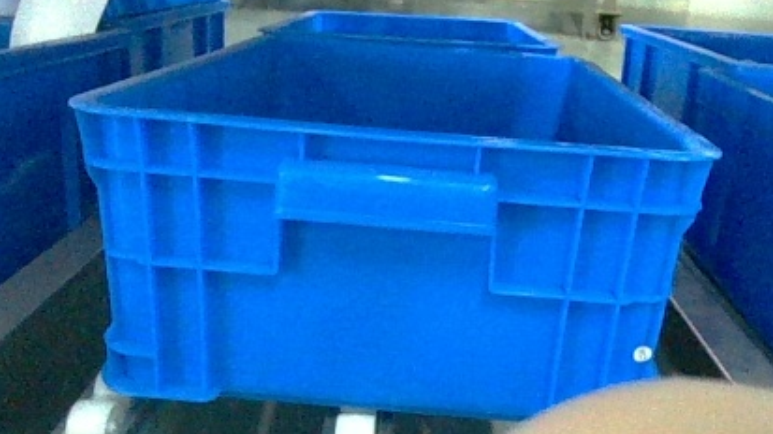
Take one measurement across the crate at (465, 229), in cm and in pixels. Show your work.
Actual size: about 28.9 cm
Endpoints: (101, 209), (678, 242)
Size in the image = sqrt((678 - 101)^2 + (242 - 209)^2) = 578 px
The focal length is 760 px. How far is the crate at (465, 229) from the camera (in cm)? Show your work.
Depth = focal length * actual size / size in the image = 760 * 28.9 / 578 = 38.0 cm
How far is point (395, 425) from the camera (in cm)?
42.9
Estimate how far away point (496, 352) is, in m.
0.399
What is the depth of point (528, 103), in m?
0.759
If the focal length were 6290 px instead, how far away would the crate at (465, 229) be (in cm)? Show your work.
Depth = focal length * actual size / size in the image = 6290 * 28.9 / 578 = 314.5 cm
